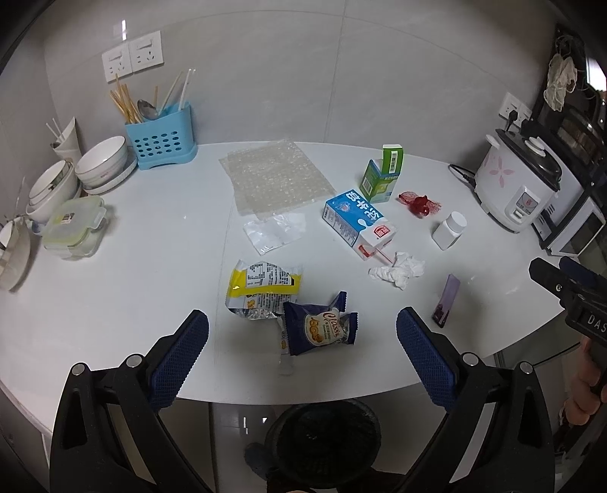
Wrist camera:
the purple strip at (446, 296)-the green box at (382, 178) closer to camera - the purple strip
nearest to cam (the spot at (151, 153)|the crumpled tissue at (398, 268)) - the crumpled tissue at (398, 268)
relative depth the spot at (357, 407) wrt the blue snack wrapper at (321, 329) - 243 millimeters
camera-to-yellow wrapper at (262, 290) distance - 288 millimeters
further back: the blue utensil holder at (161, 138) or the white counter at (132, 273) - the blue utensil holder
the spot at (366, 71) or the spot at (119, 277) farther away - the spot at (366, 71)
